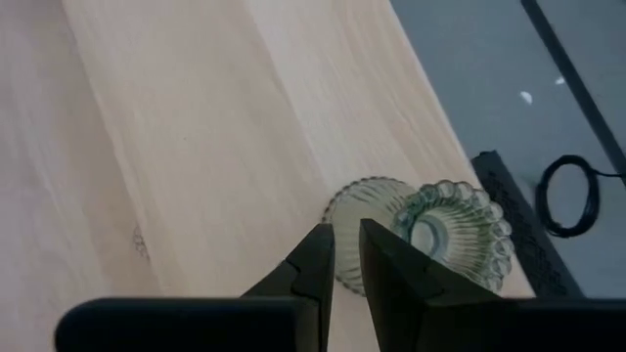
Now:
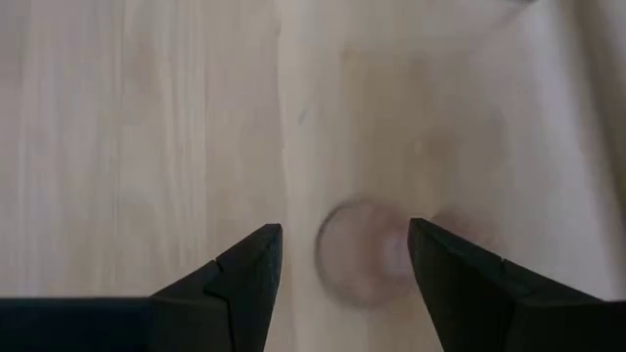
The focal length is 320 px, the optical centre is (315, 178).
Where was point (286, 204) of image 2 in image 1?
[136, 225]
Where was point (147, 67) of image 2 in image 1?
[30, 177]
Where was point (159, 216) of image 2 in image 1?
[65, 258]
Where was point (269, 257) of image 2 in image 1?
on the gripper
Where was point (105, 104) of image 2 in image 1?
[15, 208]
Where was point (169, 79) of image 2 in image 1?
[45, 179]
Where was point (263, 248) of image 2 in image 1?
on the gripper
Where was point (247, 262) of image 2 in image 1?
on the gripper
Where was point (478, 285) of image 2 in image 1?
on the gripper
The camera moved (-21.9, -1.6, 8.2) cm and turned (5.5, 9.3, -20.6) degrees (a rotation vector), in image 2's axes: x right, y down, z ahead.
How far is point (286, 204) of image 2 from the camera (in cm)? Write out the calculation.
Same point in image 1: (136, 225)
Lens distortion: small
With the camera's turn undone = (136, 225) rotated by (-5.5, -9.3, 20.6) degrees = (47, 179)
Parallax in x = 47 - 286 = -239 px
Pixels from centre = 47 - 315 = -268 px
Depth = (focal length * move right - pixels from centre * move ahead) / parallax = (320 * (-21.9) - (-268) * 8.2) / (-239) = (-7008 - (-2197.6)) / (-239) = -4810.4 / (-239) = 20.1 cm
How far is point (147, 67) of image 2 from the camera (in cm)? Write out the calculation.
Same point in image 1: (30, 177)
Lens distortion: small
With the camera's turn undone = (30, 177) rotated by (-5.5, -9.3, 20.6) degrees = (-57, 82)
Parallax in x = -57 - 147 = -204 px
Pixels from centre = -57 - 315 = -372 px
Depth = (focal length * move right - pixels from centre * move ahead) / parallax = (320 * (-21.9) - (-372) * 8.2) / (-204) = (-7008 - (-3050.4)) / (-204) = -3957.6 / (-204) = 19.4 cm
